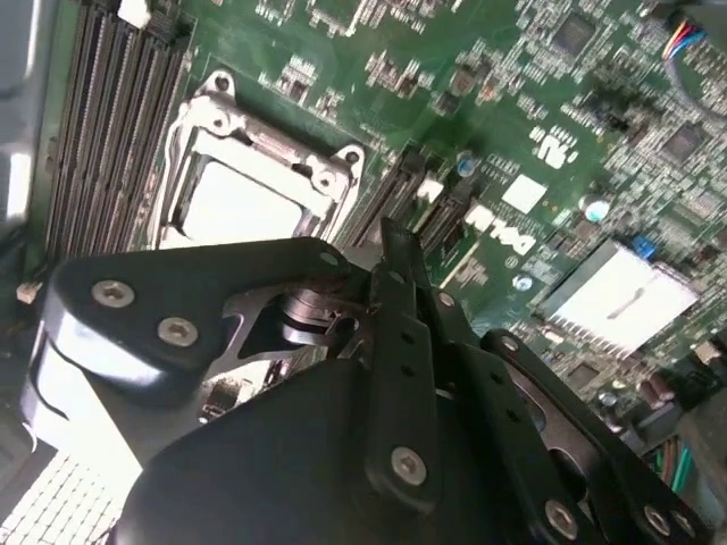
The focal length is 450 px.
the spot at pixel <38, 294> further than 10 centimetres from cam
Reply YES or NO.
YES.
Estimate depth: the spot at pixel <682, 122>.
6.3 inches.
